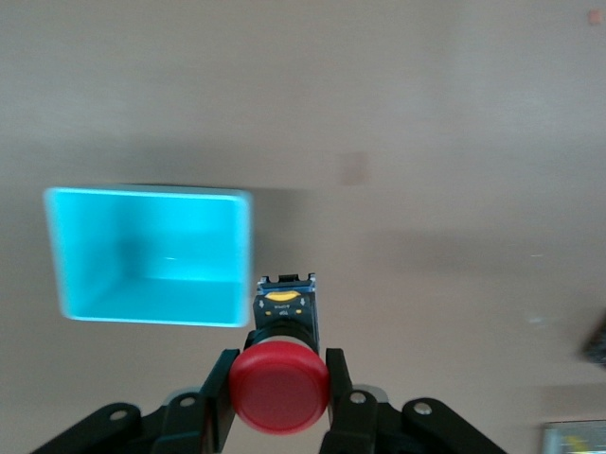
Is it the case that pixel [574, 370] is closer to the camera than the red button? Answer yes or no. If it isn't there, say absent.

no

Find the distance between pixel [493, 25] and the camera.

around 0.300 m

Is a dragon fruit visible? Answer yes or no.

no

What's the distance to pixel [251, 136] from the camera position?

around 0.326 m

